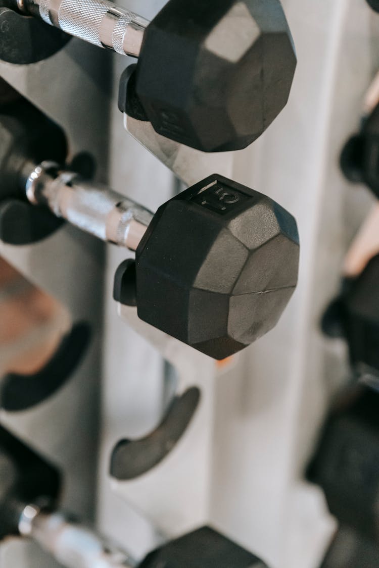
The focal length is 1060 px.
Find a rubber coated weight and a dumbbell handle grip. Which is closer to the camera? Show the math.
Rubber coated weight: at (218, 267), depth ≈ 60.2 cm
Dumbbell handle grip: at (88, 205), depth ≈ 68.5 cm
Compare the depths: 60.2 < 68.5
Closer to the camera: rubber coated weight
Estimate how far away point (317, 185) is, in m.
0.83
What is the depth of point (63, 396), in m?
0.88
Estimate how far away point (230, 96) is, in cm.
56.6
